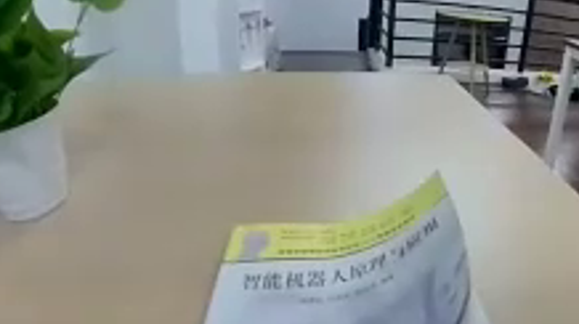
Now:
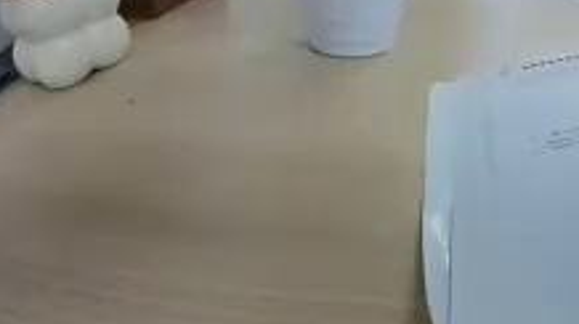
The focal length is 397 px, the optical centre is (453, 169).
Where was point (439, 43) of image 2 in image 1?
[105, 191]
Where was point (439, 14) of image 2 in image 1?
[141, 148]
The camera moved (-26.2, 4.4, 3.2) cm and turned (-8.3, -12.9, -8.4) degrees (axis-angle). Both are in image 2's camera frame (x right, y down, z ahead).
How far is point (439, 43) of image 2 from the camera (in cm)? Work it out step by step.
In image 1: (105, 191)
Lens distortion: too large to triangulate
Depth by eye ~ 37.8 cm
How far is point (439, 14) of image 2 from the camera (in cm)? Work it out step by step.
In image 1: (141, 148)
Lens distortion: too large to triangulate
Depth by eye ~ 46.6 cm
